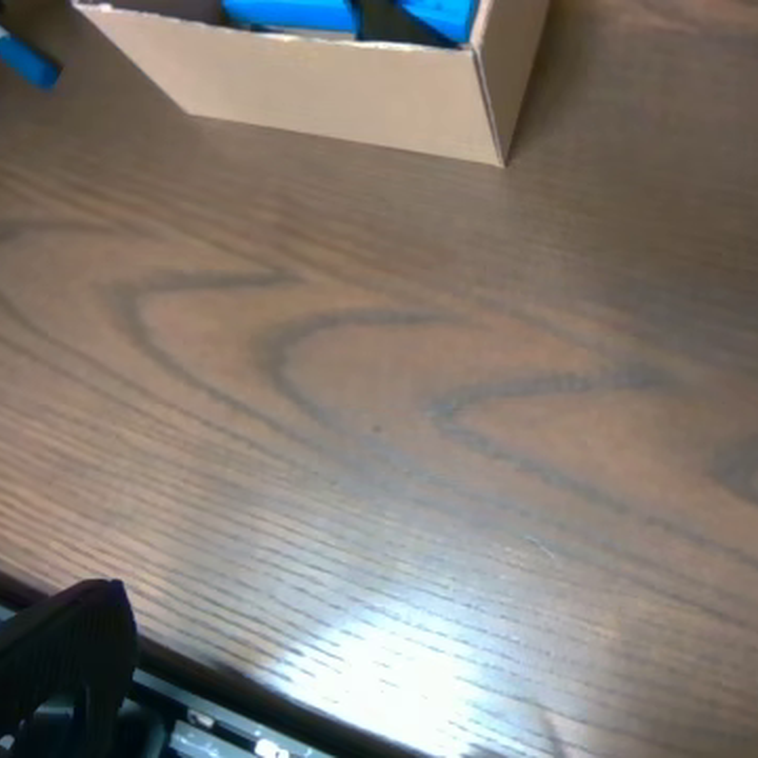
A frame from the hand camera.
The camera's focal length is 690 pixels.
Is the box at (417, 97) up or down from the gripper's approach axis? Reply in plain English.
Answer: To aim directly at the box at (417, 97), the end effector must shift, in its own frame, up.
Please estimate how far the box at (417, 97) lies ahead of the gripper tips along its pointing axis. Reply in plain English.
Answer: Counting only the direction the gripper points, the box at (417, 97) is ahead of the jaw tips by 10.0 in.
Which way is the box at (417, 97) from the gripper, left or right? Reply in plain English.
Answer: Compared with the jaws, the box at (417, 97) is off to the left.
